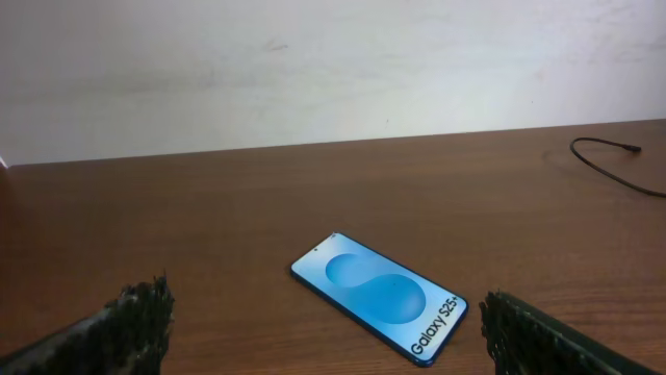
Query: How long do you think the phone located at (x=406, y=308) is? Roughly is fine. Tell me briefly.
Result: Roughly 156 millimetres at its longest.
